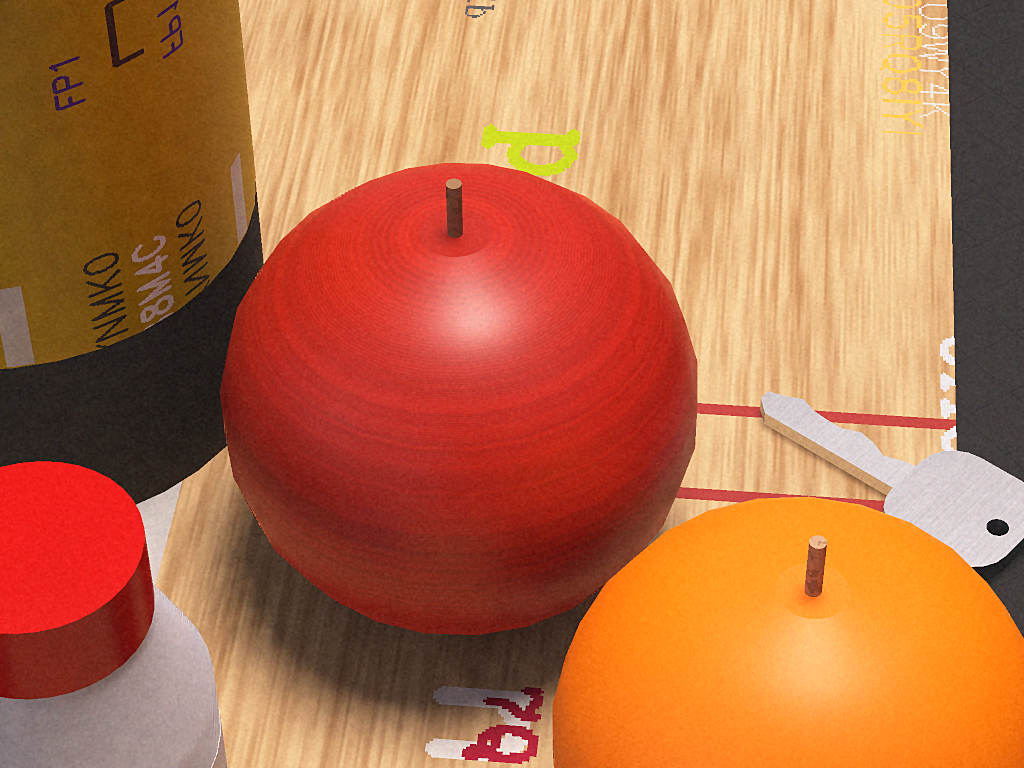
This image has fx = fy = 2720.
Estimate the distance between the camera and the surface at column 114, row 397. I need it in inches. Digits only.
18.5

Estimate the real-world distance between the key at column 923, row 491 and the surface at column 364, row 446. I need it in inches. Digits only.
4.6

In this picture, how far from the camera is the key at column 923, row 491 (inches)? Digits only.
19.1

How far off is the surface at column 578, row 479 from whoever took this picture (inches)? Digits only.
16.7

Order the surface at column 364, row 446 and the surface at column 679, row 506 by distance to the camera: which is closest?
surface at column 364, row 446

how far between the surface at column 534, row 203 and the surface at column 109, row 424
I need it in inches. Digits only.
3.5

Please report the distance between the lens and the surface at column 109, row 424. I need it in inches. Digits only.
18.7

